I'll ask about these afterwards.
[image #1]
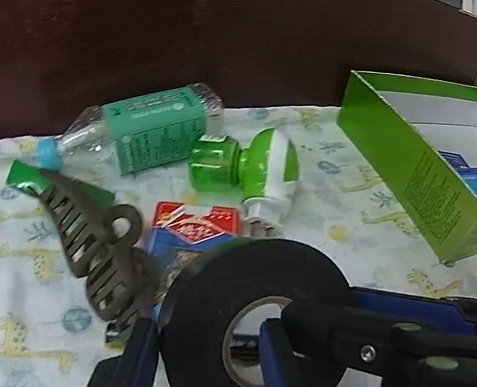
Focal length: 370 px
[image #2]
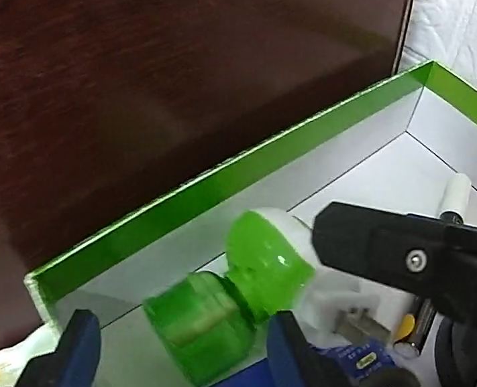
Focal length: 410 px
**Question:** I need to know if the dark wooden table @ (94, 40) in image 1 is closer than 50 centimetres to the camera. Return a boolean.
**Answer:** true

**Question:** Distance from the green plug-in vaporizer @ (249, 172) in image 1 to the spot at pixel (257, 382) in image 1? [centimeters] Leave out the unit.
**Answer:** 16.8

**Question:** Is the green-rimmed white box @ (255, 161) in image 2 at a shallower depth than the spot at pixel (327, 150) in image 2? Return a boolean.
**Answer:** true

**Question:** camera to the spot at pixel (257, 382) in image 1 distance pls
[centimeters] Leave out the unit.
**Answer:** 11.1

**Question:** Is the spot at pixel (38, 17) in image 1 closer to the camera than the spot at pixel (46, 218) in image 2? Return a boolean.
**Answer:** false

